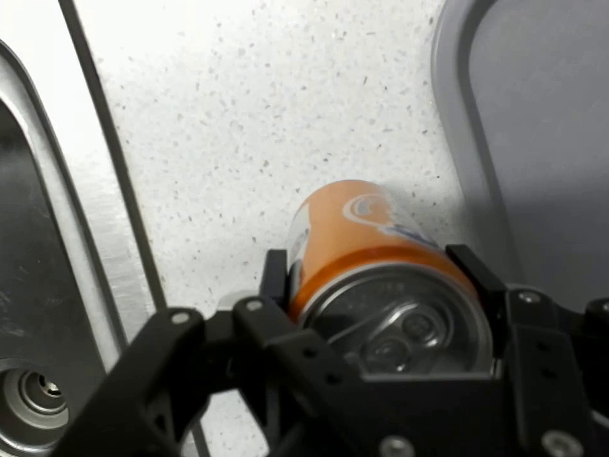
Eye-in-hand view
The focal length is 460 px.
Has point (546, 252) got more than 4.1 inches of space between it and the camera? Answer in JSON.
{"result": true}

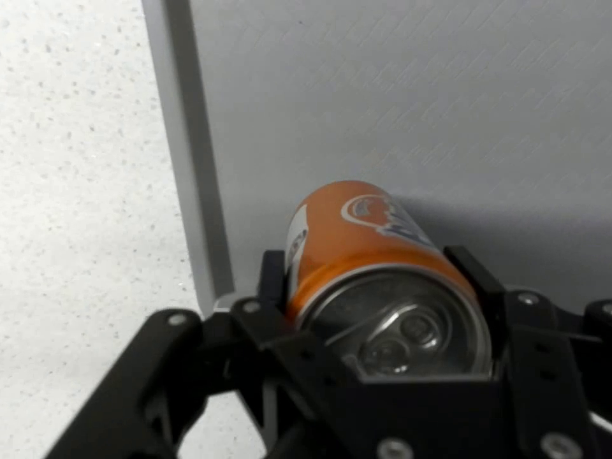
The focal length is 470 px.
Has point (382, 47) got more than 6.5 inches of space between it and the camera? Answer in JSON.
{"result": true}

